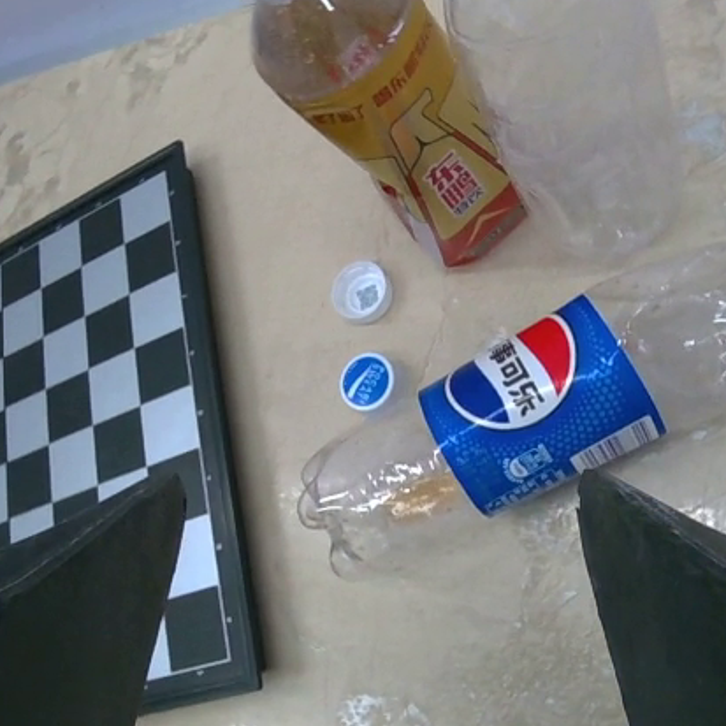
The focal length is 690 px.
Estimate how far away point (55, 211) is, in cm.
45.1
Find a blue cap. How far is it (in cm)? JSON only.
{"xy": [366, 377], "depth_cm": 33.2}
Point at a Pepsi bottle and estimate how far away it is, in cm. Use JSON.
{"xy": [672, 343], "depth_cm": 24.7}
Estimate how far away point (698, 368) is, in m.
0.249
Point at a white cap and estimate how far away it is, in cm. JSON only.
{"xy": [359, 294], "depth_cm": 35.5}
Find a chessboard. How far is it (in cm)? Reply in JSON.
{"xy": [74, 334], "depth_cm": 41.7}
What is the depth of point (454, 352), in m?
0.332
